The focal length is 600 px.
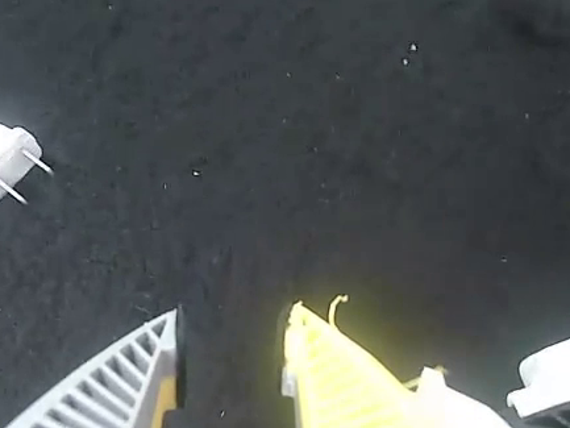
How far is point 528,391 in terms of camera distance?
16.0 cm

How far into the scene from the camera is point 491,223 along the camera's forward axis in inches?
7.84

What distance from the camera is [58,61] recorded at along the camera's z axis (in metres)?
0.229

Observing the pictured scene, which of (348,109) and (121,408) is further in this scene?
(348,109)

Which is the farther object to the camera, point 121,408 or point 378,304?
point 378,304

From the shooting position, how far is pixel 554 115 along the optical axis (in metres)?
0.218

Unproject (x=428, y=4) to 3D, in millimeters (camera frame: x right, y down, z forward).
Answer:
(55, -81, 242)

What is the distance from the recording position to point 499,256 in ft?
0.635

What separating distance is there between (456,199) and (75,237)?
0.126 m

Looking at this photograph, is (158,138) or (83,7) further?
(83,7)

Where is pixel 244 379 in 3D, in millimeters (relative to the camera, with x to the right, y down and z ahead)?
(-12, 49, 174)

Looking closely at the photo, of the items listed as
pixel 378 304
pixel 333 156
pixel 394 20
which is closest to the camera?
pixel 378 304

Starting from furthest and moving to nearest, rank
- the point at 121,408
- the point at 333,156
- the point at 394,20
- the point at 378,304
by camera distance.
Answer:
the point at 394,20, the point at 333,156, the point at 378,304, the point at 121,408

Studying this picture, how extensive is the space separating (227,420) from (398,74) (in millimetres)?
137

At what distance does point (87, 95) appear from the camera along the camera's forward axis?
222 mm

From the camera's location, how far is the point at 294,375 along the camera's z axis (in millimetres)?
101

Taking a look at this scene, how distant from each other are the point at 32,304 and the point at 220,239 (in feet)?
0.208

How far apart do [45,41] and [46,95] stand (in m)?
0.027

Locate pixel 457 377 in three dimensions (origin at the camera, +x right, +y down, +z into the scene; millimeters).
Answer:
(50, 47, 176)

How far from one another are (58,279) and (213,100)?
0.085 meters

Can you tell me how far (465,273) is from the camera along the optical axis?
0.191m

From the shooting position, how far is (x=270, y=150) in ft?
0.692

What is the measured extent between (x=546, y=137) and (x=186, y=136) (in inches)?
4.89
